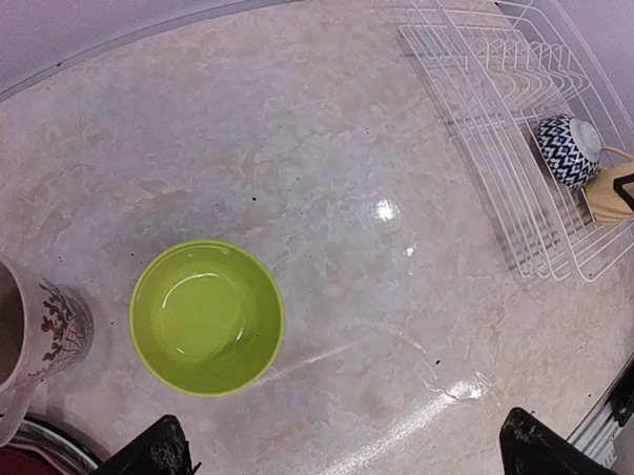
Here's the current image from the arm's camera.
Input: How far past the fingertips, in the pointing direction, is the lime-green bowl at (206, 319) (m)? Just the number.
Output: 0.170
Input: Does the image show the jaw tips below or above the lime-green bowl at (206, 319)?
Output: below
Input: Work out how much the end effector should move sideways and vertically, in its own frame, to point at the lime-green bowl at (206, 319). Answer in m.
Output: left: 0.106, then down: 0.087
